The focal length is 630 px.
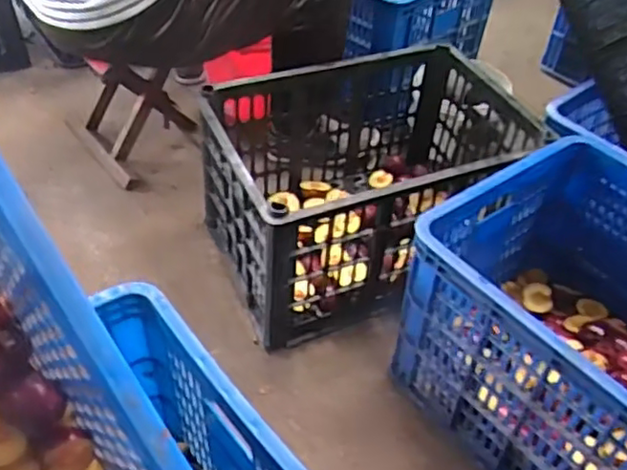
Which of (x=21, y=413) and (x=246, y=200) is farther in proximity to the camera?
(x=246, y=200)

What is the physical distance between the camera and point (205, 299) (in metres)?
1.077

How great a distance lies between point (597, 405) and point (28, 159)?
3.658 ft

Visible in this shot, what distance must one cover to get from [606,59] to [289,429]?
0.804 metres

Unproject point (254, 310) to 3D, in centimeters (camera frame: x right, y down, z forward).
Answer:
(-9.7, 12.5, 104.2)

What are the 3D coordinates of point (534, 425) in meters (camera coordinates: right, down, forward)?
(0.270, 0.233, 0.774)

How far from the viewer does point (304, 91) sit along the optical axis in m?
1.116

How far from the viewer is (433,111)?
1241mm

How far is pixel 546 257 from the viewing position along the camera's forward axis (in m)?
1.072

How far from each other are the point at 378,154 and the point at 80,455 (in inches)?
34.52

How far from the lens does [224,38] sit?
3.634ft

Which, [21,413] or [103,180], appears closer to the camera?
[21,413]

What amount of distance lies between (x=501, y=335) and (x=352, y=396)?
0.308 metres

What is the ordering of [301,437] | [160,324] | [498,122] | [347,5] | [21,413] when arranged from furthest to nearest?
[347,5]
[498,122]
[301,437]
[160,324]
[21,413]

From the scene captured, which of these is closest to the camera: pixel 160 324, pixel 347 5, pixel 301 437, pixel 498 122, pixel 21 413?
pixel 21 413

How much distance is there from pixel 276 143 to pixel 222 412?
2.031ft

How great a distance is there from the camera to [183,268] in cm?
112.2

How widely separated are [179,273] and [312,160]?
12.99 inches

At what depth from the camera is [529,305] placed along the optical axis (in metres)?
1.027

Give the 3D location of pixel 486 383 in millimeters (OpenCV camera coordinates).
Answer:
(222, 192, 818)

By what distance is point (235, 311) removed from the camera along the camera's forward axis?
1058 mm

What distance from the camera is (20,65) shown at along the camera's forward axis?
1.580m
